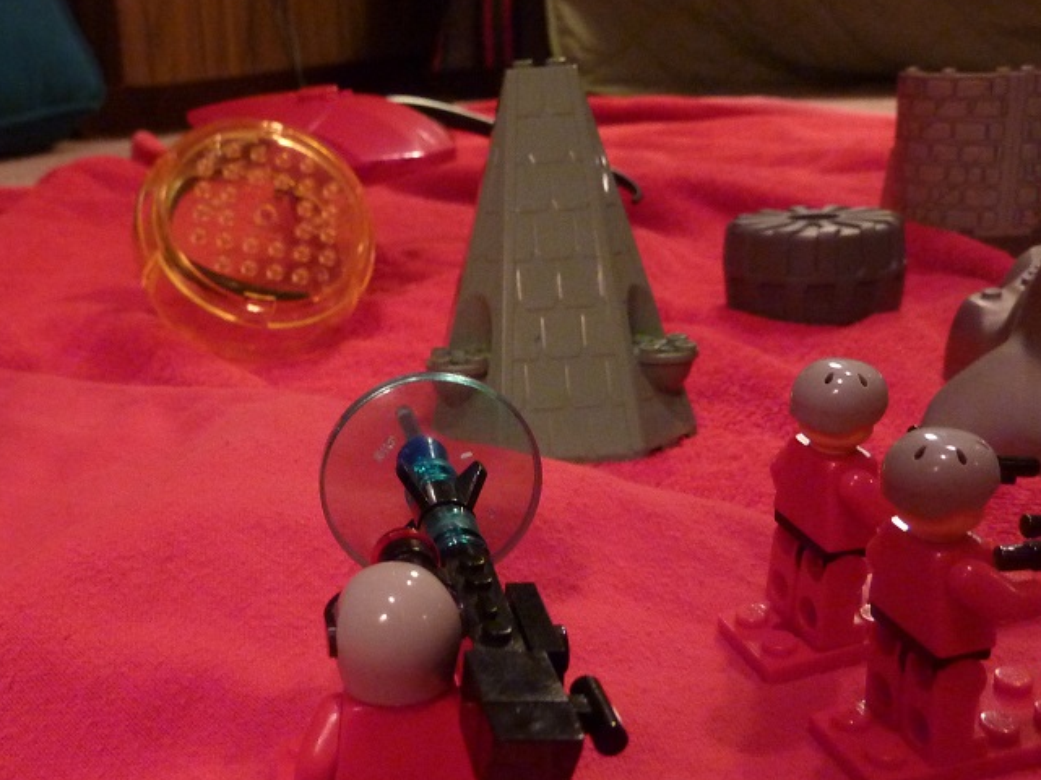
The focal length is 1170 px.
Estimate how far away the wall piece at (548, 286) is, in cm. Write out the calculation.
Edge pixels: (510, 69), (672, 446)
Real size ≈ 9.7 cm
Size in the image = √((672 - 510)² + (446 - 69)²) = 410 px
Depth = focal length × real size / size in the image = 1170 × 9.7 / 410 = 27.7 cm
